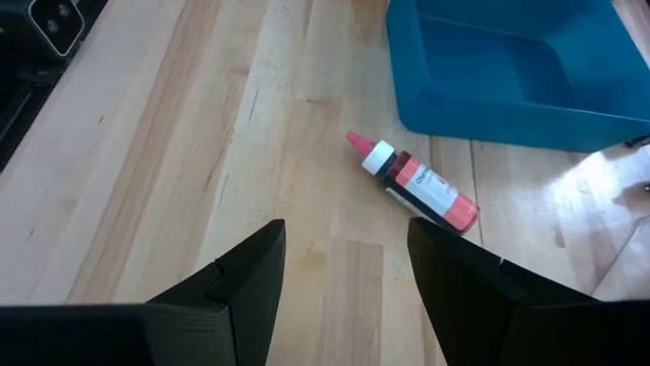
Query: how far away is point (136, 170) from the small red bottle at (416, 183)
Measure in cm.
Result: 20.7 cm
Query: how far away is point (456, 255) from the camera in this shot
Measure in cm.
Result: 7.7 cm
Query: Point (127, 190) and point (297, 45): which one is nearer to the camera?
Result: point (127, 190)
